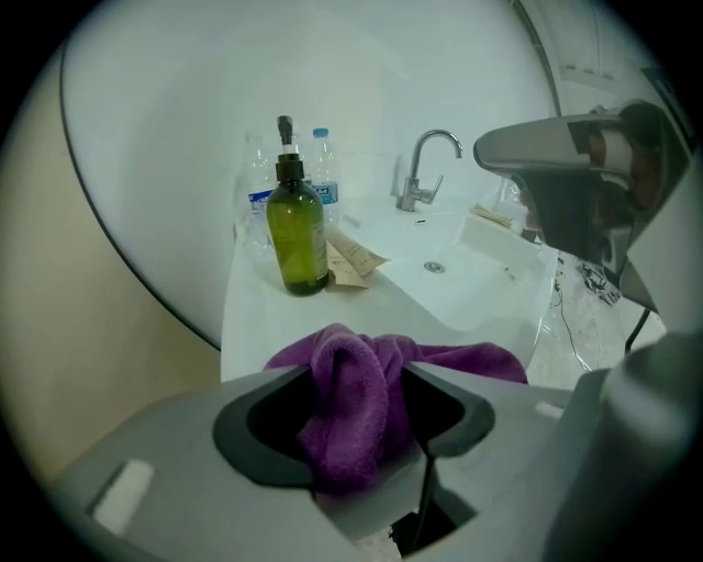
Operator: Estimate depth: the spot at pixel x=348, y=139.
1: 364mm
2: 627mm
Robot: 1
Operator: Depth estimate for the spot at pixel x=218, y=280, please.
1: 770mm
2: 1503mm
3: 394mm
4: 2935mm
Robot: 3
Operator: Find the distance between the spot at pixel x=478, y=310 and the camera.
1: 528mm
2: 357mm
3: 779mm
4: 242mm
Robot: 2
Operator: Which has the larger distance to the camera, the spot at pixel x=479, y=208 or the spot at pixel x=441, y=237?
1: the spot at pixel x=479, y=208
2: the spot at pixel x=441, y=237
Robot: 1
